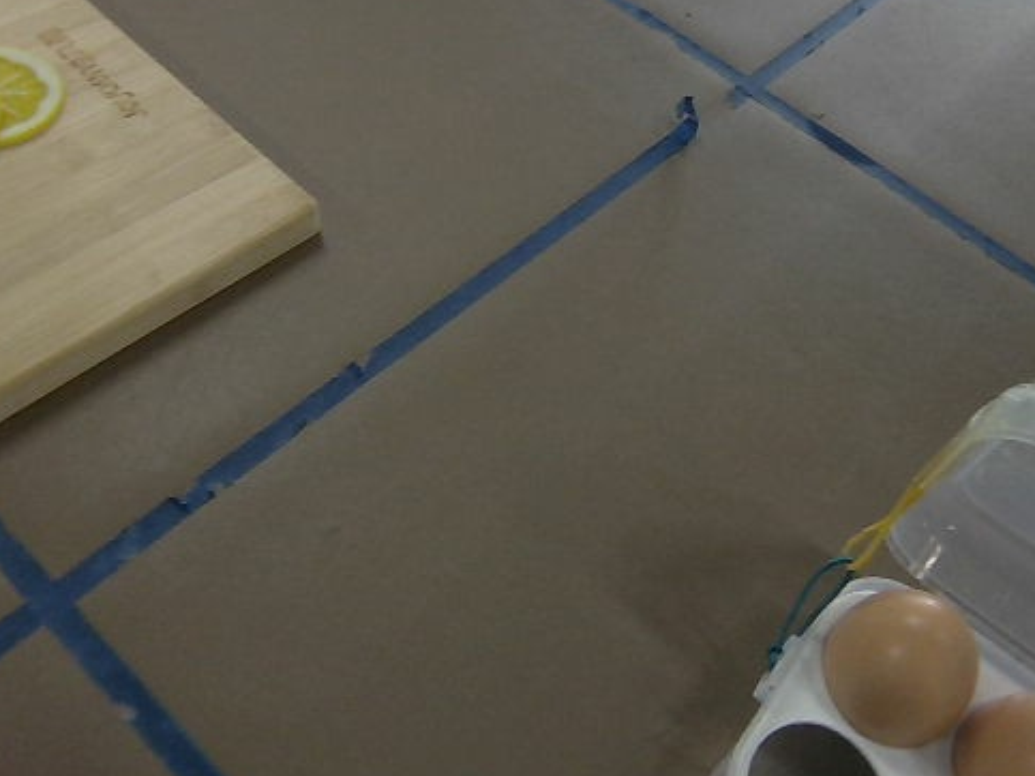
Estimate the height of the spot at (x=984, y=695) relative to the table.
~45 mm
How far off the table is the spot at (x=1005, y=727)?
~52 mm
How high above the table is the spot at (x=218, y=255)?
~15 mm
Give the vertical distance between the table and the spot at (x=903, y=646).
~58 mm
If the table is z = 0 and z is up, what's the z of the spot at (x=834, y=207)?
~0 mm
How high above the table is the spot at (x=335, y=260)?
~0 mm
